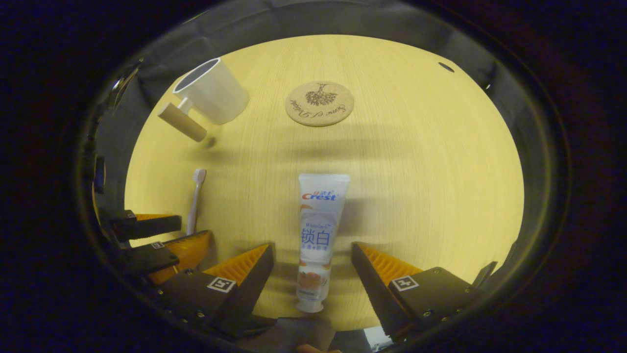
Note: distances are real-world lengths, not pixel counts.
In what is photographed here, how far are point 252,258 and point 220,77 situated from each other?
0.210 m

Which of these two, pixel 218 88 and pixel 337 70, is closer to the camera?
pixel 218 88

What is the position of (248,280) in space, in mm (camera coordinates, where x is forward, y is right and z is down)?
(78, -44, 75)

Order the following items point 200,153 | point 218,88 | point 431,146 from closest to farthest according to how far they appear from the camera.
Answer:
point 218,88
point 431,146
point 200,153

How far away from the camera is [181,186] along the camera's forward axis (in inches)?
6.56

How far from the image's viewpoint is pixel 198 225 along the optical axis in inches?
5.95

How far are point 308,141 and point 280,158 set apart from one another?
35 mm

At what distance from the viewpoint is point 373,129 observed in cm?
15.6

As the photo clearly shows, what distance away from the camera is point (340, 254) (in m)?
0.131

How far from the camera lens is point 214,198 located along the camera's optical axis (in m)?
0.156

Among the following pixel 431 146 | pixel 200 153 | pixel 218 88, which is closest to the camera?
pixel 218 88

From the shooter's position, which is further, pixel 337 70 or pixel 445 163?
pixel 337 70

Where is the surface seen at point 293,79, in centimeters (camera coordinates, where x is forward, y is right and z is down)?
(19.0, -3.2, -17.2)

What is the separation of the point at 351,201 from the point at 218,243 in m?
0.158

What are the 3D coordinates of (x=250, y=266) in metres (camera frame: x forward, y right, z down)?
(0.095, -0.048, 0.073)

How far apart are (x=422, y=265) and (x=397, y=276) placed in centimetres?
8.2

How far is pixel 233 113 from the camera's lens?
0.173 m

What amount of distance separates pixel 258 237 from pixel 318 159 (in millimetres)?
108

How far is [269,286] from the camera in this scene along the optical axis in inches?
5.05

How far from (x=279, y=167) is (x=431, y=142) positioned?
0.589ft

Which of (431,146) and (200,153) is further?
(200,153)

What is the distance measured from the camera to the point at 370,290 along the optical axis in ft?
0.261

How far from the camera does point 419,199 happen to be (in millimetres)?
134
